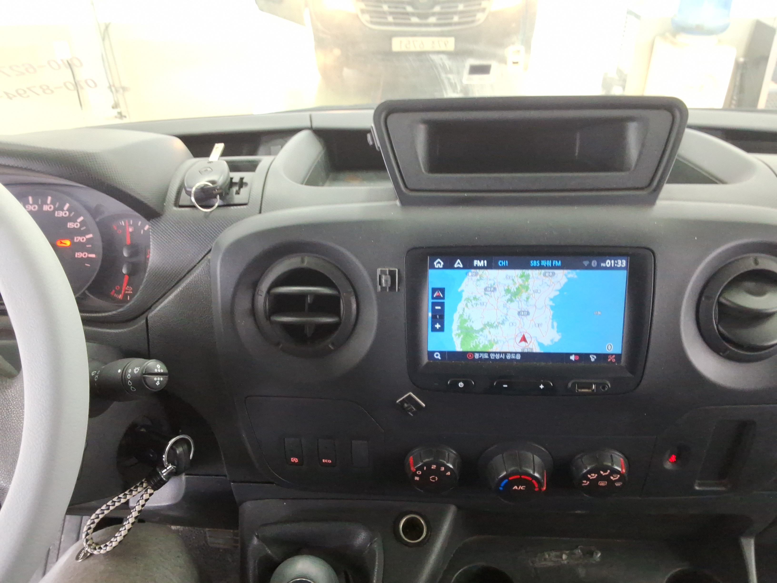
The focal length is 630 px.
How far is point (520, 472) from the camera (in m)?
0.514
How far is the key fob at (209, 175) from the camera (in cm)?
58.0
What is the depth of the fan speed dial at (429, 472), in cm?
53.0
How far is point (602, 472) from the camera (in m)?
0.513
